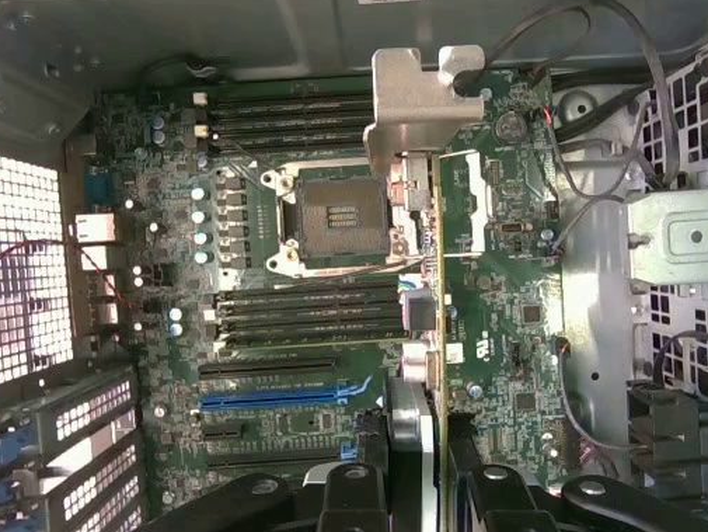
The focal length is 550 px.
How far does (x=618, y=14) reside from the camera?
26.4cm

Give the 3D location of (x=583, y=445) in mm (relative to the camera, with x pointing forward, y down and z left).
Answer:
(360, 121, -154)

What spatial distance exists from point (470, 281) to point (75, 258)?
0.808ft

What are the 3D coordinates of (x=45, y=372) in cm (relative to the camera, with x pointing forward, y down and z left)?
(30.7, 5.8, 16.7)

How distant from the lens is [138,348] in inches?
14.64

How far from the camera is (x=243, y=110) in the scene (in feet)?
1.19

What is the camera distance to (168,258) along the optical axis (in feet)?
1.21

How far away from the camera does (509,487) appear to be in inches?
4.06

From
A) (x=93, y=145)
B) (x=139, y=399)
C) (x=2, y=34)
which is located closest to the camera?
(x=2, y=34)

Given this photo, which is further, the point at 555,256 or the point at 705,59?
the point at 555,256

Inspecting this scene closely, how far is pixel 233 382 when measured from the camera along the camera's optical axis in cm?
36.7

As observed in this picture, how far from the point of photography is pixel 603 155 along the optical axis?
372mm

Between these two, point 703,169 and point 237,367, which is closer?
point 703,169

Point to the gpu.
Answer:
[436,333]

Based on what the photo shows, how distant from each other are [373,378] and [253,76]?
0.693 ft

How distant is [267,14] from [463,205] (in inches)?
6.55

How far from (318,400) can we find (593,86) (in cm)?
28.4

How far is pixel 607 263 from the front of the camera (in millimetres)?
374
